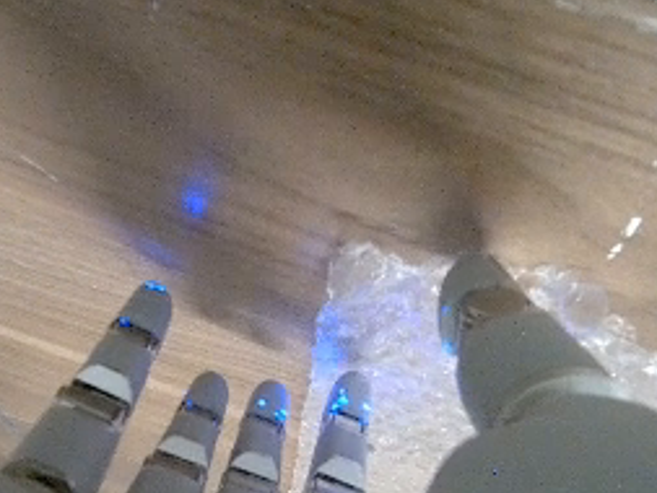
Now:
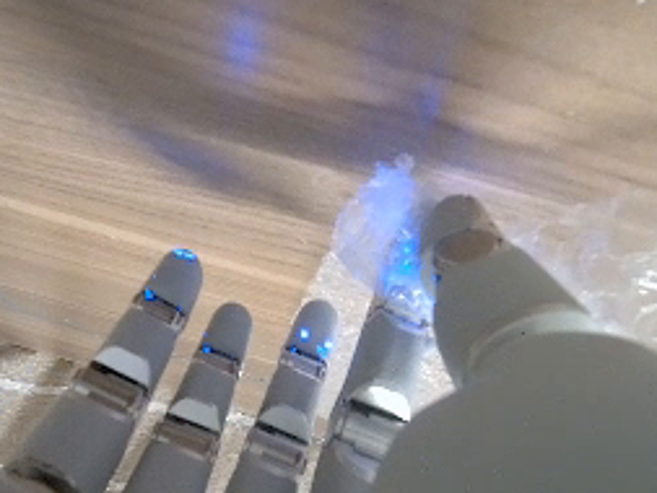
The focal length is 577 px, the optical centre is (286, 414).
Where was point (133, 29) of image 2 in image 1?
[210, 236]
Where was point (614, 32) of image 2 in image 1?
[583, 273]
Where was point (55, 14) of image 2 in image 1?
[150, 220]
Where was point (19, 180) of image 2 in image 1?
[75, 334]
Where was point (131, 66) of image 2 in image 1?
[202, 260]
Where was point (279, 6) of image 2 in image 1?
[330, 232]
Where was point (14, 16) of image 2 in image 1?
[115, 218]
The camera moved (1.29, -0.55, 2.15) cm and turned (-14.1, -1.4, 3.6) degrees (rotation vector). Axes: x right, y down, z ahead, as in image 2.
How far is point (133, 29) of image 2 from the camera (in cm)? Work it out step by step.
In image 1: (210, 236)
Lens distortion: small, but non-square pixels can throw off triangulation
Depth ≈ 13.7 cm
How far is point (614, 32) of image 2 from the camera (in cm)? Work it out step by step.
In image 1: (583, 273)
Lens distortion: small, but non-square pixels can throw off triangulation
Depth ≈ 10.2 cm
